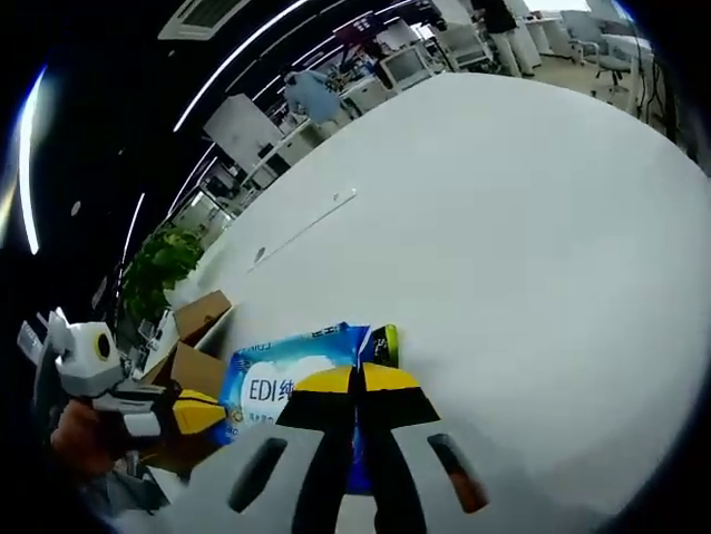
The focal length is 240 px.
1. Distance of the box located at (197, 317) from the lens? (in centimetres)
29.5 cm
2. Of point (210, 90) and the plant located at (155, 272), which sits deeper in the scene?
point (210, 90)
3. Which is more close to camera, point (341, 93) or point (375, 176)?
point (375, 176)
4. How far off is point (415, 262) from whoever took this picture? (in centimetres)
20.7 cm
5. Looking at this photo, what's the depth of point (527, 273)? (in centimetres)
13.3 cm
